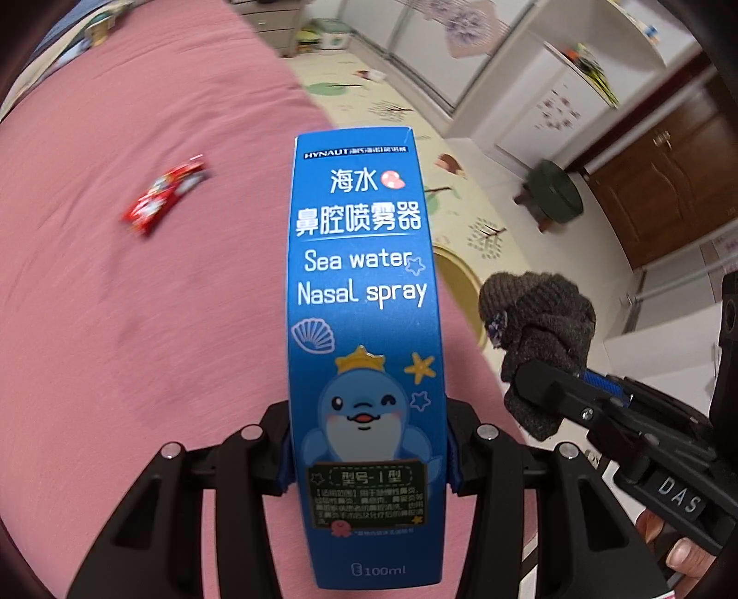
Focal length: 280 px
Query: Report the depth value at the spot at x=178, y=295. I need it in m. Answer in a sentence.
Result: I'd estimate 0.206 m.
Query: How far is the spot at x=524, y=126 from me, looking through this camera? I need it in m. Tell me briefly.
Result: 0.988 m or so.
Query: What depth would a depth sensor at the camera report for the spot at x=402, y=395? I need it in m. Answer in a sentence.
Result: The spot at x=402, y=395 sits about 0.080 m away.
